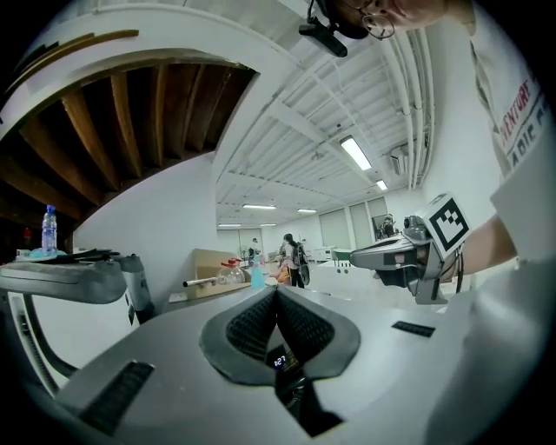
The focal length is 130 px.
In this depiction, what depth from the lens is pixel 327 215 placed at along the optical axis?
5530 mm

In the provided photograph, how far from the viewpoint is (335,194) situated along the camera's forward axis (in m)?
4.61

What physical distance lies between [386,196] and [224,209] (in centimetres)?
638.4

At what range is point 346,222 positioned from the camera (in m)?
5.14

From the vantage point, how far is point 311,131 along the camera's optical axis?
1476mm

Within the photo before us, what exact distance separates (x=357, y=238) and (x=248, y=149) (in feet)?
17.23

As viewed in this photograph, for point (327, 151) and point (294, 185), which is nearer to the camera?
point (327, 151)

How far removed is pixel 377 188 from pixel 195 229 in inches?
213.35

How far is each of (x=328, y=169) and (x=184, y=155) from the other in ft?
9.54

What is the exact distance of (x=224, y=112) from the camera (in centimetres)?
116.6

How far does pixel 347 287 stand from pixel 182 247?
3.49 m

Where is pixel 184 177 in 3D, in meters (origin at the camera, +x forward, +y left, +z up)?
(1.439, 1.186, 0.583)

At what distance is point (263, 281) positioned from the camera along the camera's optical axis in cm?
73.9

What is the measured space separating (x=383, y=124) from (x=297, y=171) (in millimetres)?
1938

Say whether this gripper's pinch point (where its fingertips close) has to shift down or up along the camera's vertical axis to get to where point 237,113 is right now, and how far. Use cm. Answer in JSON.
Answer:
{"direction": "up", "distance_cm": 115.7}

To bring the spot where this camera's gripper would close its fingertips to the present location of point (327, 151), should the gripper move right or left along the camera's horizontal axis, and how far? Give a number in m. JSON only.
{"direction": "right", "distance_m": 0.937}

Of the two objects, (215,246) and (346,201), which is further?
(346,201)

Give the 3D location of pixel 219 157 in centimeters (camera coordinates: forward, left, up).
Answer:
(170.3, 83.3, 94.8)

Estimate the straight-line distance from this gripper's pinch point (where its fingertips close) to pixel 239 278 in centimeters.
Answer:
109.4

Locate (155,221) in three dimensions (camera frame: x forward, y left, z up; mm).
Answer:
(1148, 1349, 19)

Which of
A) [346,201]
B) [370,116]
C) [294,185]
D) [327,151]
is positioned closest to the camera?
[370,116]

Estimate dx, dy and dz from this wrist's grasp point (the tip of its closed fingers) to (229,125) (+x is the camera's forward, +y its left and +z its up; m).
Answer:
(1.093, 0.524, 1.125)

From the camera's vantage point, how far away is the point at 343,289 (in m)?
2.97

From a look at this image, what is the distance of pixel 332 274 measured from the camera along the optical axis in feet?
10.74

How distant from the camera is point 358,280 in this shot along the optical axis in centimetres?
259.1

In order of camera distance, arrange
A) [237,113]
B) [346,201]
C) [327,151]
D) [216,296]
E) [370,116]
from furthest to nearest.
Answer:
1. [346,201]
2. [327,151]
3. [370,116]
4. [237,113]
5. [216,296]

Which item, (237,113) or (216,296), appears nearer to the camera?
(216,296)
